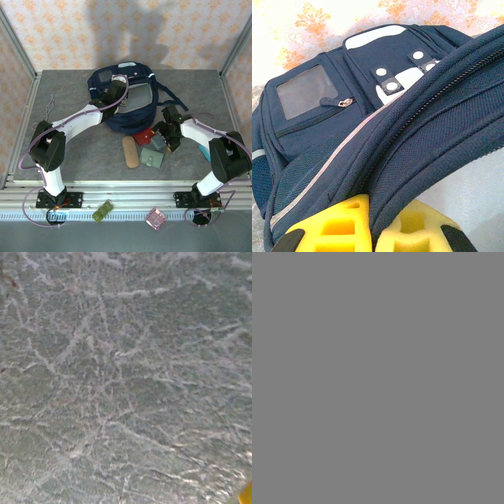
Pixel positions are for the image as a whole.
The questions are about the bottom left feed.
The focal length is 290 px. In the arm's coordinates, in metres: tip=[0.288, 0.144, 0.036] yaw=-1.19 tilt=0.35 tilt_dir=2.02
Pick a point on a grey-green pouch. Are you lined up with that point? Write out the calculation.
Grey-green pouch: pixel (148, 373)
Where the gripper would land: (92, 472)
Gap right in the image ≈ 0.016 m
Gap up in the image ≈ 0.046 m
Image right, in the arm's axes = (cos(yaw), sin(yaw)) = (cos(-1.19), sin(-1.19)) = (0.372, -0.928)
Image up, in the arm's axes = (-sin(yaw), cos(yaw)) = (0.928, 0.372)
Move = gap right × image right + gap up × image up = 0.016 × (0.372, -0.928) + 0.046 × (0.928, 0.372) = (0.049, 0.002) m
Goal = tip + move = (0.288, 0.144) + (0.049, 0.002) = (0.337, 0.146) m
Length of the move = √(0.049² + 0.002²) = 0.049 m
Lined up (within 0.02 m)? 0.049 ≥ 0.02, so no
